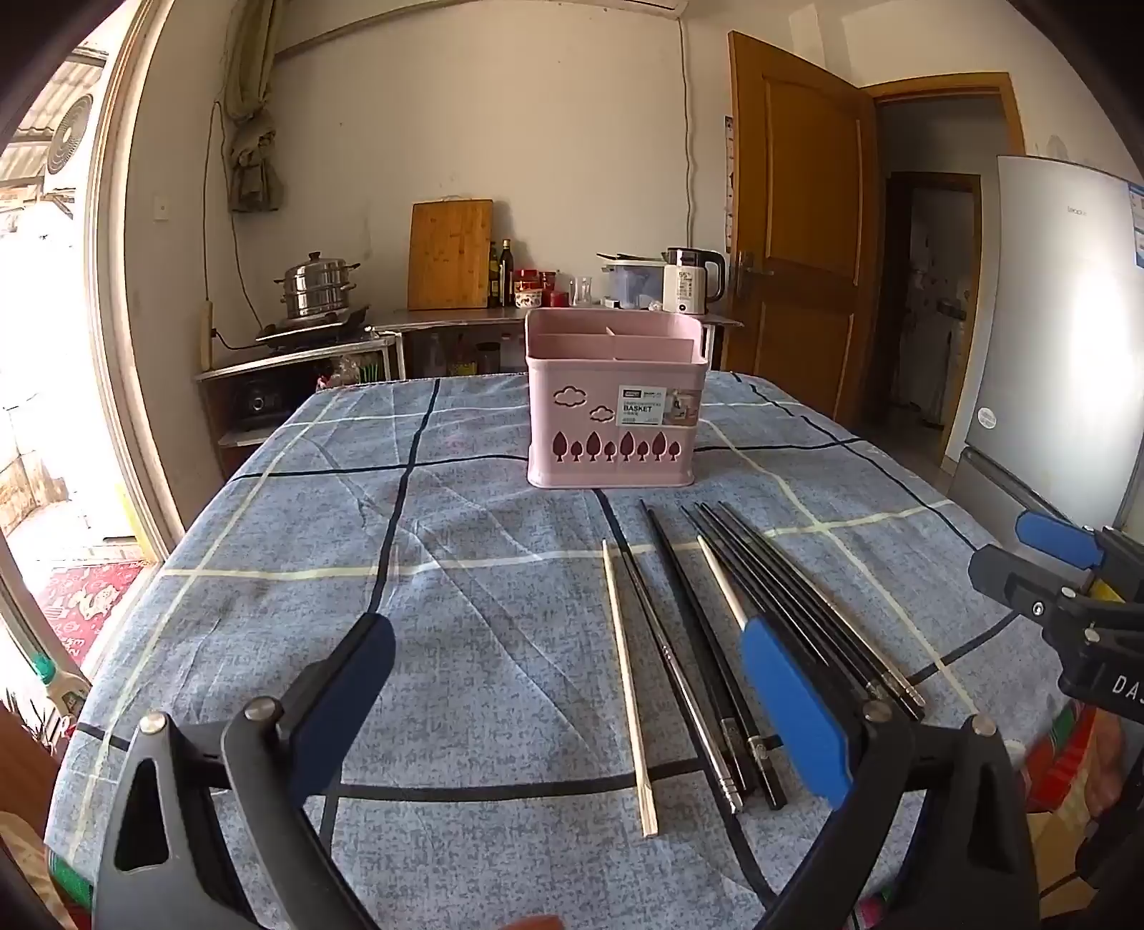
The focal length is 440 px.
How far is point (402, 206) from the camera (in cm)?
133.0
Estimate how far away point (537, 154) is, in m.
1.32
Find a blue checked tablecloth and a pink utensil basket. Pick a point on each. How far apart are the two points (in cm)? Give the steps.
Blue checked tablecloth: at (465, 609), depth ~ 23.8 cm
Pink utensil basket: at (614, 408), depth ~ 34.2 cm
Offset in the image plane ~ 16.2 cm
Depth offset = 34.2 - 23.8 = 10.4 cm
Distance = sqrt(offset in the image plane**2 + depth offset**2) = sqrt(16.2**2 + 10.4**2) = 19.3 cm
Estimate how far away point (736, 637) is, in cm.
22.4
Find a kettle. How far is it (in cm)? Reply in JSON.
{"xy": [690, 280], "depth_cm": 123.6}
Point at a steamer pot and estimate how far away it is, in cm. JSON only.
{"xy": [318, 285], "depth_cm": 114.2}
